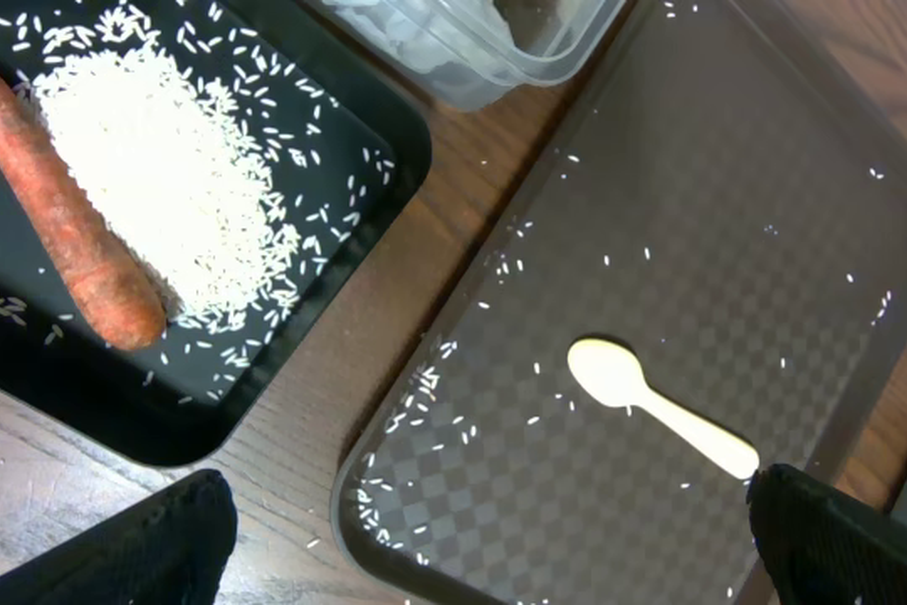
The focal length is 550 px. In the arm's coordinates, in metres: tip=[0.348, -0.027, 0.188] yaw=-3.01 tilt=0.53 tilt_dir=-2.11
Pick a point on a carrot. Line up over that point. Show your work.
Carrot: pixel (111, 291)
Going straight down, the gripper lands at: (353, 350)
Error right in the picture ≈ -0.099 m
Error up in the picture ≈ 0.030 m
Picture right, in the arm's axes = (cos(yaw), sin(yaw)) = (cos(-3.01), sin(-3.01)) = (-0.991, -0.131)
Picture up, in the arm's axes = (-sin(yaw), cos(yaw)) = (0.131, -0.991)
Move = error right · picture right + error up · picture up = -0.099 · (-0.991, -0.131) + 0.030 · (0.131, -0.991) = (0.102, -0.017) m
Target = tip + move = (0.348, -0.027) + (0.102, -0.017) = (0.450, -0.044) m
Length of the move = √(0.102² + (-0.017)²) = 0.103 m
Lined up before the move (within 0.02 m)? 0.103 ≥ 0.02, so no
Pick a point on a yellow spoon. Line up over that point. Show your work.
Yellow spoon: pixel (605, 367)
Going straight down, the gripper lands at: (353, 350)
Error right in the picture ≈ 0.143 m
Error up in the picture ≈ -0.015 m
Picture right, in the arm's axes = (cos(yaw), sin(yaw)) = (cos(-3.01), sin(-3.01)) = (-0.991, -0.131)
Picture up, in the arm's axes = (-sin(yaw), cos(yaw)) = (0.131, -0.991)
Move = error right · picture right + error up · picture up = 0.143 · (-0.991, -0.131) + (-0.015) · (0.131, -0.991) = (-0.144, -0.004) m
Target = tip + move = (0.348, -0.027) + (-0.144, -0.004) = (0.204, -0.031) m
Length of the move = √((-0.144)² + (-0.004)²) = 0.144 m
Lined up before the move (within 0.02 m)? 0.144 ≥ 0.02, so no
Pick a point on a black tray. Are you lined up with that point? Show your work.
Black tray: pixel (691, 236)
Going straight down, the gripper lands at: (353, 350)
Error right in the picture ≈ 0.203 m
Error up in the picture ≈ 0.064 m
Picture right, in the arm's axes = (cos(yaw), sin(yaw)) = (cos(-3.01), sin(-3.01)) = (-0.991, -0.131)
Picture up, in the arm's axes = (-sin(yaw), cos(yaw)) = (0.131, -0.991)
Move = error right · picture right + error up · picture up = 0.203 · (-0.991, -0.131) + 0.064 · (0.131, -0.991) = (-0.193, -0.090) m
Target = tip + move = (0.348, -0.027) + (-0.193, -0.090) = (0.155, -0.117) m
Length of the move = √((-0.193)² + (-0.090)²) = 0.213 m
Lined up (within 0.02 m)? 0.213 ≥ 0.02, so no
